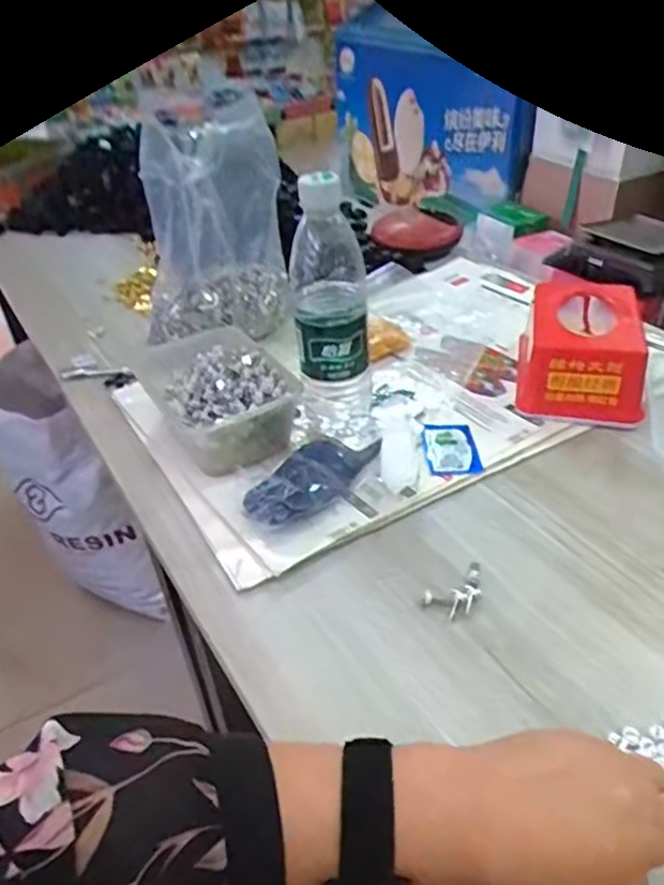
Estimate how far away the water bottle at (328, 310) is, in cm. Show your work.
Opposite edges: (326, 171), (343, 444)
Actual span ~ 22.6 cm
Span in pixels = sqrt((343 - 326)**2 + (444 - 171)**2) = 274 px
Focal length ~ 660 px
Depth = focal length * actual span / span in pixels = 660 * 22.6 / 274 = 54.4 cm
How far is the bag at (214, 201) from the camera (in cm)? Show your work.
Opposite edges: (209, 91), (220, 326)
Actual span ~ 23.5 cm
Span in pixels = sqrt((220 - 209)**2 + (326 - 91)**2) = 235 px
Depth = focal length * actual span / span in pixels = 660 * 23.5 / 235 = 66.0 cm
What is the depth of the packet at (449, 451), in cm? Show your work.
Opposite edges: (423, 451), (478, 451)
Actual span ~ 4.9 cm
Span in pixels = 478 - 423 = 55 px
Depth = focal length * actual span / span in pixels = 660 * 4.9 / 55 = 58.8 cm
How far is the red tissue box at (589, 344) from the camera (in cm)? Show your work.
Opposite edges: (581, 280), (581, 423)
Actual span ~ 13.9 cm
Span in pixels = 423 - 280 = 143 px
Depth = focal length * actual span / span in pixels = 660 * 13.9 / 143 = 64.2 cm
